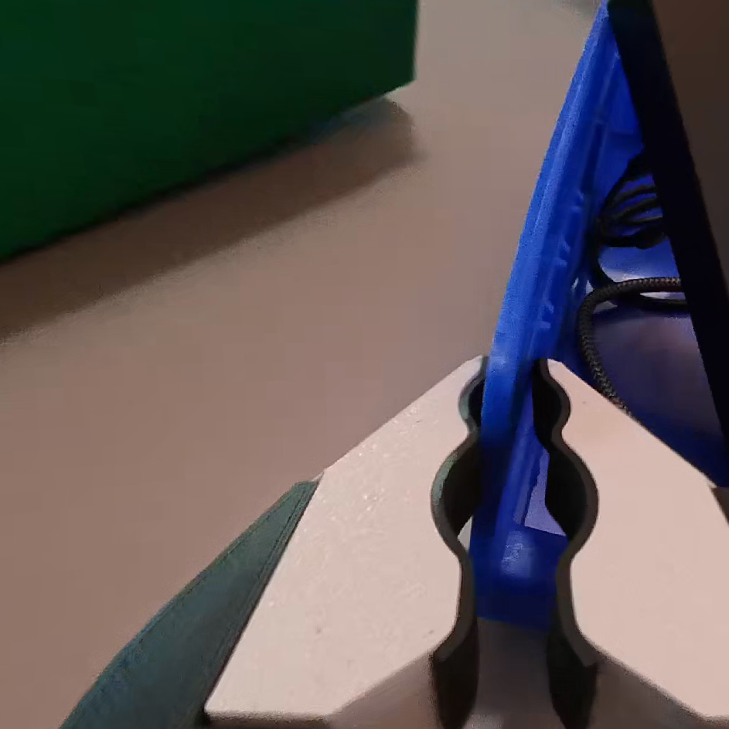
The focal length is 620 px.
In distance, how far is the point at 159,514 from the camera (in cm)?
20.5

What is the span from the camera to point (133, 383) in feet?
0.783

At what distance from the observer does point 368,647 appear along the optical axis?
2.73 inches

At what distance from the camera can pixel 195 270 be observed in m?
0.274

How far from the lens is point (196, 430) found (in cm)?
22.4

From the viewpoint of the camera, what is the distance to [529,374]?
129 millimetres

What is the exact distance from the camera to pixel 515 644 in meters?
0.167
